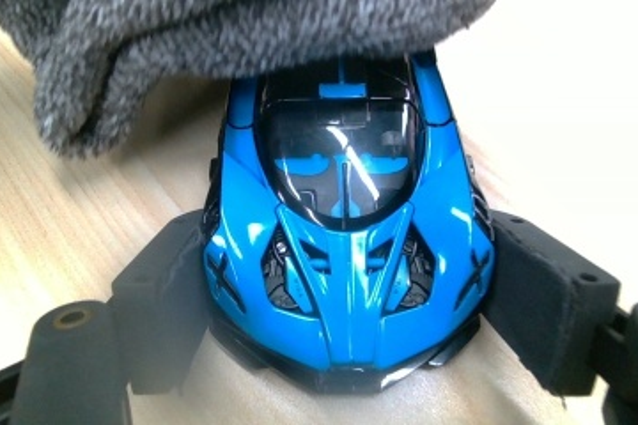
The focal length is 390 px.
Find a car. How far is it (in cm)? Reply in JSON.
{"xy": [348, 231], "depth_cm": 7.7}
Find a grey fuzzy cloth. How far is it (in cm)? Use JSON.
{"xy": [101, 46], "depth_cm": 9.0}
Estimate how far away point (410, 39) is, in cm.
8.2
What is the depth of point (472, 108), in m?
0.14
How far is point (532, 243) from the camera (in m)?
0.07
